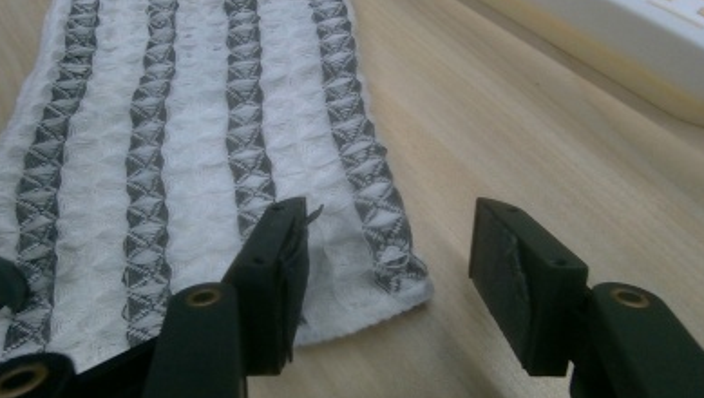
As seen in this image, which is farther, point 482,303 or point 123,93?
point 123,93

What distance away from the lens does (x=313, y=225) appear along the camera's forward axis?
4.49 inches

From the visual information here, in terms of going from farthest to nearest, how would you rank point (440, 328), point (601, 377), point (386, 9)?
point (386, 9) → point (440, 328) → point (601, 377)

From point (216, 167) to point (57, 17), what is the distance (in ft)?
0.40

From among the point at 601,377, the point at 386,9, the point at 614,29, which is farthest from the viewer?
the point at 386,9

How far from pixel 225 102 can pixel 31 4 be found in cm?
13.3

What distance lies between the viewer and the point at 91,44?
165mm

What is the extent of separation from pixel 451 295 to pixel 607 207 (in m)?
0.06

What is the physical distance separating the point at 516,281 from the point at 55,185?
14.5 cm

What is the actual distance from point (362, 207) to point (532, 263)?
0.170 feet

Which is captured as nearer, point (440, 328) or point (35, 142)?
point (440, 328)

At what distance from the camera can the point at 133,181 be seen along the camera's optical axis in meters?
0.13

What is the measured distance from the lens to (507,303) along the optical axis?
0.261 feet

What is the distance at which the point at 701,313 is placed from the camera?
10.5 centimetres

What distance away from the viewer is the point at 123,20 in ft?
0.56

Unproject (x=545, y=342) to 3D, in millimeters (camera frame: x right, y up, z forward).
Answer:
(35, -26, 71)

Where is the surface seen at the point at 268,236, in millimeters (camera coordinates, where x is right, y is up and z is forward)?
(-16, -7, 77)

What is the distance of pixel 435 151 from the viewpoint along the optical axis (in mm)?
135

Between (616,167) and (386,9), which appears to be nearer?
(616,167)

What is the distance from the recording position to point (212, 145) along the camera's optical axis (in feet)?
0.44

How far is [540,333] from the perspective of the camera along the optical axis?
70 millimetres

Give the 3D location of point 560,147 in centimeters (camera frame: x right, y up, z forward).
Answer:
(7.0, 1.7, 13.2)

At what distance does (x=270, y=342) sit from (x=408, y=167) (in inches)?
3.18
